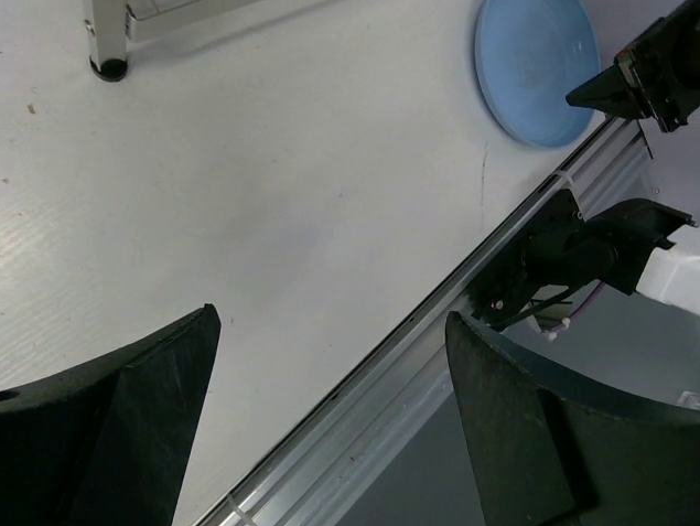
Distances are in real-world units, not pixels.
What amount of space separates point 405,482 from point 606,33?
615 millimetres

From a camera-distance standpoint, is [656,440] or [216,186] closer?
[656,440]

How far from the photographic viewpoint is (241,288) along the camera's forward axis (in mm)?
356

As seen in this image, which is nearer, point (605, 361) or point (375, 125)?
point (375, 125)

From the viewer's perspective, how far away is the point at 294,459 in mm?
380

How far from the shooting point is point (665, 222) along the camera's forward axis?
382 millimetres

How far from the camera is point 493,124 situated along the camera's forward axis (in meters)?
0.48

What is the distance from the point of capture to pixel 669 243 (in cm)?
35.9

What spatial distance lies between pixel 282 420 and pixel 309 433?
0.095 feet

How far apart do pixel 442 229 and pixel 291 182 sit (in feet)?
0.56

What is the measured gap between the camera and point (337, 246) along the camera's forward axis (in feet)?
1.30

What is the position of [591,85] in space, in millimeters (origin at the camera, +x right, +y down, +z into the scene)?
(215, -158, 382)

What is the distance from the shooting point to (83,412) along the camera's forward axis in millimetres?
75

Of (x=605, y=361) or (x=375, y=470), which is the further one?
(x=605, y=361)

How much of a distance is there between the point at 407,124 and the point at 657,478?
0.41 metres

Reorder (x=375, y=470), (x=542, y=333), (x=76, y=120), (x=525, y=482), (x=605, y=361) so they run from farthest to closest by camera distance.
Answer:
(x=605, y=361), (x=542, y=333), (x=375, y=470), (x=76, y=120), (x=525, y=482)

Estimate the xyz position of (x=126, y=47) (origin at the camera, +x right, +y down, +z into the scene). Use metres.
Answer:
(-0.163, -0.156, 0.311)

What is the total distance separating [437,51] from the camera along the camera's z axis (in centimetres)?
44.3

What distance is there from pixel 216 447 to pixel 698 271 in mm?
412

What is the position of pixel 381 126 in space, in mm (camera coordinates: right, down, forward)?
(31, -131, 415)

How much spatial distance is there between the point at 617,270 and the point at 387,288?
21.0 centimetres

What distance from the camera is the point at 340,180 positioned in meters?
0.40

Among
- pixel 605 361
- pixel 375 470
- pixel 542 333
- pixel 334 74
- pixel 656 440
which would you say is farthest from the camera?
pixel 605 361
